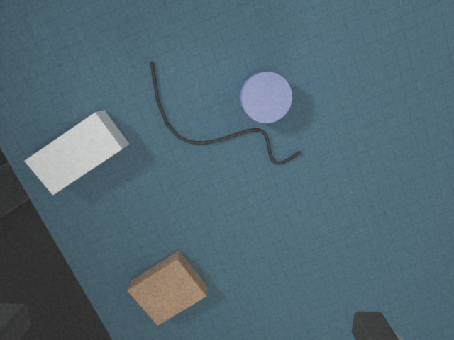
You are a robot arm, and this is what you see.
For the TCP to reach the cylinder, what translation is needed in the TCP frame? Answer: 2.0 inches to the right, 2.0 inches up, 10.9 inches forward
What forward advance puts the fingertips level with the box @ (167, 288)? Answer: 10.7 inches
Left/right offset of the block @ (77, 151) with respect to the end effector? Answer: 5.9 inches to the left
